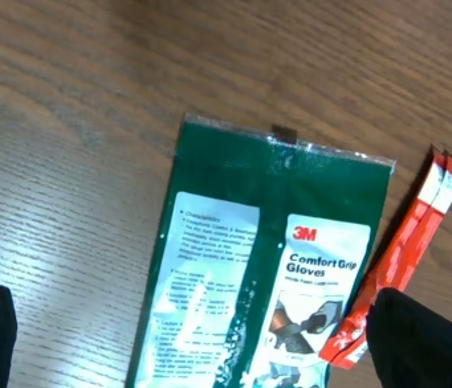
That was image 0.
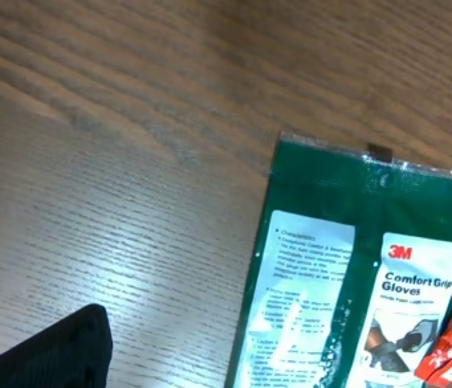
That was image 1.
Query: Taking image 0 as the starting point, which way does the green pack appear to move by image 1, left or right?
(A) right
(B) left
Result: A
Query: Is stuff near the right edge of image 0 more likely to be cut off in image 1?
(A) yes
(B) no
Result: A
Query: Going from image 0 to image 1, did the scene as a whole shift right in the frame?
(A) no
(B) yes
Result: B
